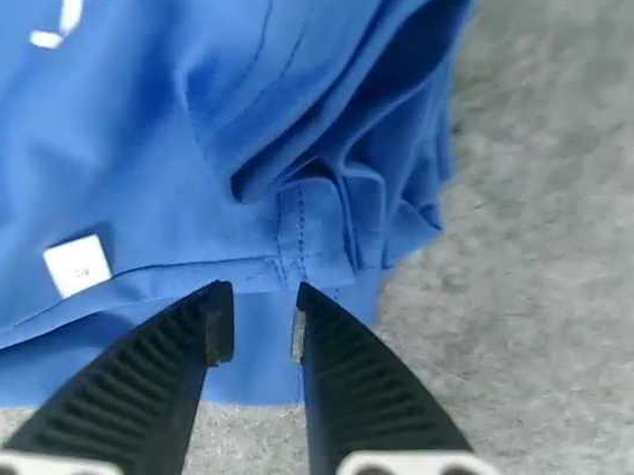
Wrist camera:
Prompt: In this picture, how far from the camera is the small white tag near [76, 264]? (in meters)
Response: 0.162 metres

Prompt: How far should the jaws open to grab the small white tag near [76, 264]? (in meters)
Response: 0.018 metres

